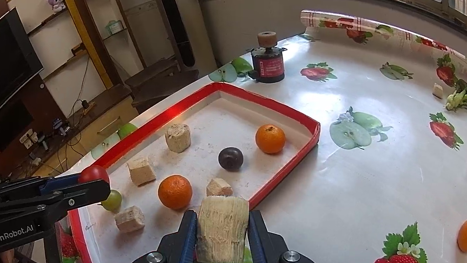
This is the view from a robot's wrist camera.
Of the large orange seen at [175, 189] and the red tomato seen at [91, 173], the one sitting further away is the large orange.
